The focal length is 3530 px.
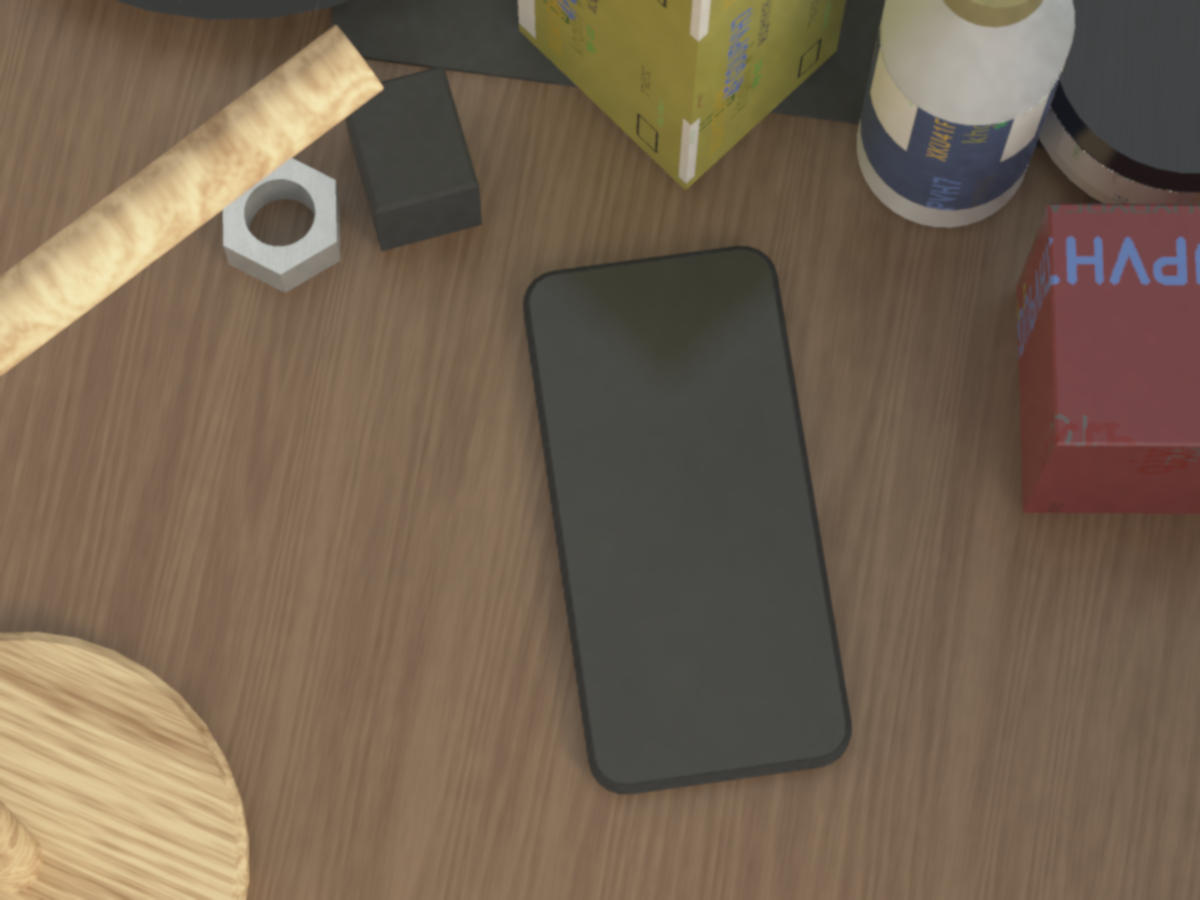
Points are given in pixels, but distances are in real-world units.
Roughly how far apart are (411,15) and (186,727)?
0.222 m

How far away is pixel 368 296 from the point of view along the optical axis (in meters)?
1.014

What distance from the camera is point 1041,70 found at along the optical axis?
3.025 ft

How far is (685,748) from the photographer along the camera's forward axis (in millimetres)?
971

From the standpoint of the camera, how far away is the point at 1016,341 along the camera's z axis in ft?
3.317

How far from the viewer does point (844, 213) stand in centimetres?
102.1

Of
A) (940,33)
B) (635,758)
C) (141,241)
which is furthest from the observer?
(635,758)

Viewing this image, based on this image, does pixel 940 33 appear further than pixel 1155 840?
No

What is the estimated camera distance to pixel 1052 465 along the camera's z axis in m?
0.947

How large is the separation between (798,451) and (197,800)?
0.194m

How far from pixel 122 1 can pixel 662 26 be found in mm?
180

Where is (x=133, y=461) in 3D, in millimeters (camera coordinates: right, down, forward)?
(-132, 3, 1000)

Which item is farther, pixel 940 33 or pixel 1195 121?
pixel 1195 121

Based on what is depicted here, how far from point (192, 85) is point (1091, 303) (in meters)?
0.275

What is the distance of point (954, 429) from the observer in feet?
3.294

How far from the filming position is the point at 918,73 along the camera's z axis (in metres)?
0.924

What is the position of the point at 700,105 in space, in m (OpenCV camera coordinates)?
(0.027, -0.094, 0.961)
